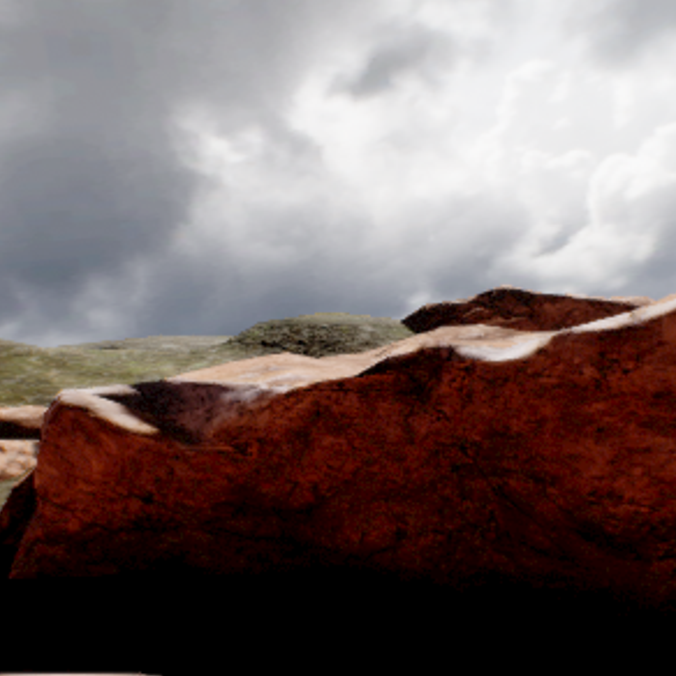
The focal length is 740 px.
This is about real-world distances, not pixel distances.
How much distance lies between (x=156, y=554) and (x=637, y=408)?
13920mm

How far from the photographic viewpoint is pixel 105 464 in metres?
20.3

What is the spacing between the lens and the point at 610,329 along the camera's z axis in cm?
1511

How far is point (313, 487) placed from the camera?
18.8 m

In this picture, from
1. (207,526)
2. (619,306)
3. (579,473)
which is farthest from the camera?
(619,306)

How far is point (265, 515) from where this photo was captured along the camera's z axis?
20099 mm

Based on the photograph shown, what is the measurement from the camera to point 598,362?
15100mm

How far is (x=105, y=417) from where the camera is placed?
20.1 meters

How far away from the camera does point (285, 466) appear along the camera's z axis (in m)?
18.7

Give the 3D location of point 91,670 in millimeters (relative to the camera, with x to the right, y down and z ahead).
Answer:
(-5593, 7604, 16772)

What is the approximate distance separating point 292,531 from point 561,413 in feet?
26.9

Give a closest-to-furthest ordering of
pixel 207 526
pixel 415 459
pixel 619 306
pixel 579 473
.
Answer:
pixel 579 473
pixel 415 459
pixel 207 526
pixel 619 306

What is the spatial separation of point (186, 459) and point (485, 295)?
5012 centimetres

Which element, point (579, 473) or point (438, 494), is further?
point (438, 494)

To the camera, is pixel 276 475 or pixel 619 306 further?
pixel 619 306

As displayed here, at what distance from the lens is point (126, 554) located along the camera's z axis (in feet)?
70.7

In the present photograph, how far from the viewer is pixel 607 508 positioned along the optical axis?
634 inches

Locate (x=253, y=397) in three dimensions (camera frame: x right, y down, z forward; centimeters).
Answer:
(-211, 154, 1867)

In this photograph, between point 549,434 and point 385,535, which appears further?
point 385,535

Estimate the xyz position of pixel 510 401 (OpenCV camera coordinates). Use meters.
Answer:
(3.82, 1.45, 16.26)

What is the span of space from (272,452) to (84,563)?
25.1 ft

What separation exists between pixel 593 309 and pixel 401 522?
47.3 m

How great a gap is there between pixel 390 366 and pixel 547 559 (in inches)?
244
